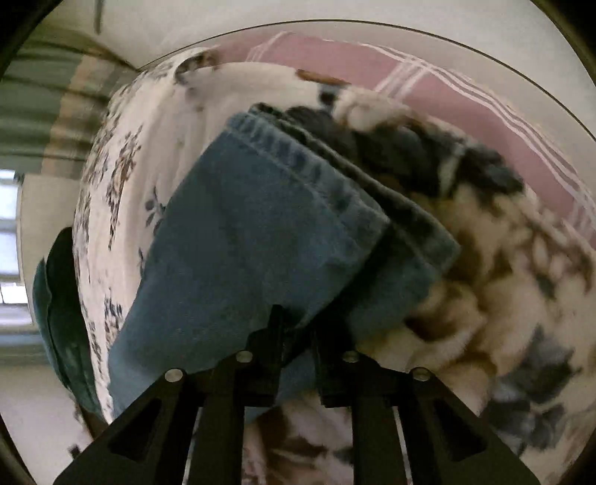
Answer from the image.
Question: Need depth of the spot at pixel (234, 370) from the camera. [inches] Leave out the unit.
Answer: 2.7

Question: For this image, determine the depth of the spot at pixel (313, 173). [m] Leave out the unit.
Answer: 0.097

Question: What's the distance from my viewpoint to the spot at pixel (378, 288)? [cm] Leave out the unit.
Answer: 9.0

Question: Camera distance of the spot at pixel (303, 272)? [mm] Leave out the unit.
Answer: 98

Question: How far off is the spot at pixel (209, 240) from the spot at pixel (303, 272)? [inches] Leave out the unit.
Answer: 2.4

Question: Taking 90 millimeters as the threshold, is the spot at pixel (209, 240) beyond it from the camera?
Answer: yes

